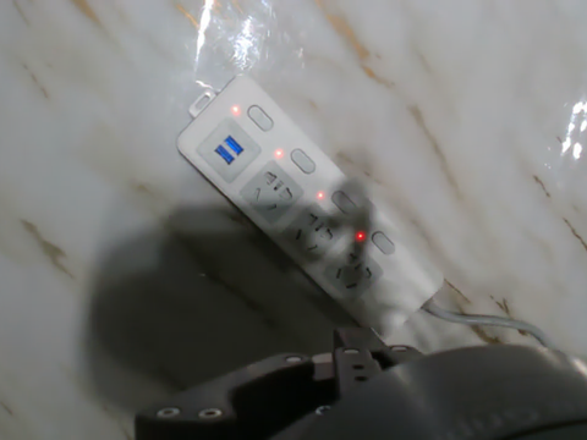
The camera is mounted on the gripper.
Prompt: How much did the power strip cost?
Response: The photo can't tell me what it cost.

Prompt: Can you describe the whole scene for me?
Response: The view looks down on a pale surface with brown, marble-like veins and a few bright reflections. A white multi-socket unit with blue USB ports and small red lights sits at an angle, its grey cord running off to the right. Dark gripper parts fill the bottom of the frame and a shadow falls across the left side.

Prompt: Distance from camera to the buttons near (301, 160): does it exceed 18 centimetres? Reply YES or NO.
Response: YES.

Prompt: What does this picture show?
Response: A white power strip with lit red indicators lies on a marble-patterned surface, with a dark gripper reaching in from the bottom edge.

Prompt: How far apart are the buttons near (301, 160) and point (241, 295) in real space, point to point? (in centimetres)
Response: 11.8 centimetres.

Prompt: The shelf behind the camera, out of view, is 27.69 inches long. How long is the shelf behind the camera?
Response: 27.69 inches

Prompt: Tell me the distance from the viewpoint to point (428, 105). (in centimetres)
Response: 42.2 centimetres.

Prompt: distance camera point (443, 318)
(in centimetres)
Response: 45.4 centimetres.

